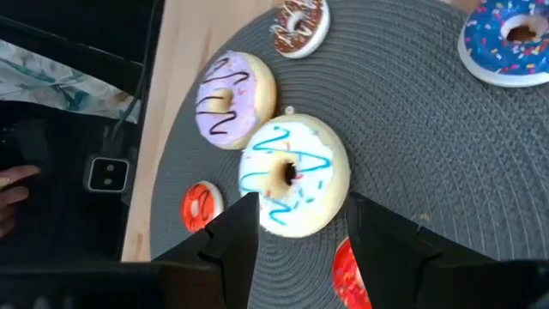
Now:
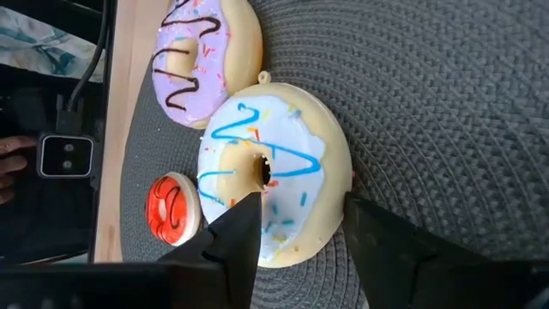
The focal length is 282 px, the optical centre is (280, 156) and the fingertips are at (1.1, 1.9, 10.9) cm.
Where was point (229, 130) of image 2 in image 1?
[267, 143]
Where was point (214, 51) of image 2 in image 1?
[246, 91]
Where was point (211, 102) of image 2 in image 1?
[247, 127]
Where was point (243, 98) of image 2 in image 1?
[276, 123]
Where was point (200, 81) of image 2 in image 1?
[238, 112]
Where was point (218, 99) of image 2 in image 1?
[252, 125]
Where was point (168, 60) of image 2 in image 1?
[209, 104]
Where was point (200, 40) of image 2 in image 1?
[234, 86]
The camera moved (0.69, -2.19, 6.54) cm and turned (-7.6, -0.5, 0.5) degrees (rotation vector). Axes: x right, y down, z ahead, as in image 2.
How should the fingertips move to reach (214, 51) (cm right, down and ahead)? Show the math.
Same point in image 1: (246, 91)
Lens distortion: small
With the camera's turn undone = (246, 91) rotated by (7.6, 0.5, -0.5) degrees = (246, 51)
Parallax in x = 246 - 214 = 32 px
Pixels from centre = 246 - 280 = -34 px
Depth = (focal length * move right - pixels from centre * move ahead) / parallax = (282 * 0.69 - (-34) * 6.54) / 32 = (194.58 - (-222.36)) / 32 = 416.94 / 32 = 13.0 cm
Right of the camera = (x - centre x) * depth / focal length = (214 - 280) * 13.0 / 282 = -3.0 cm
Down from the camera = (y - centre y) * depth / focal length = (51 - 156) * 13.0 / 282 = -4.8 cm
Offset = (right, down, depth) - fingertips = (-3.0, -4.8, 13.0) - (1.1, 1.9, 10.9) = (-4.1, -6.7, 2.1) cm
Is that point where the fingertips would close? no
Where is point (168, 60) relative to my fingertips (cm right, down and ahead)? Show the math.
Same point in image 1: (209, 104)
Lens distortion: small
With the camera's turn undone = (209, 104) rotated by (7.6, 0.5, -0.5) degrees = (209, 65)
Parallax in x = 209 - 168 = 41 px
Pixels from centre = 209 - 280 = -71 px
Depth = (focal length * move right - pixels from centre * move ahead) / parallax = (282 * 0.69 - (-71) * 6.54) / 41 = (194.58 - (-464.34)) / 41 = 658.92 / 41 = 16.1 cm
Right of the camera = (x - centre x) * depth / focal length = (168 - 280) * 16.1 / 282 = -6.4 cm
Down from the camera = (y - centre y) * depth / focal length = (60 - 156) * 16.1 / 282 = -5.5 cm
Offset = (right, down, depth) - fingertips = (-6.4, -5.5, 16.1) - (1.1, 1.9, 10.9) = (-7.5, -7.4, 5.2) cm
Is that point where the fingertips would close? no
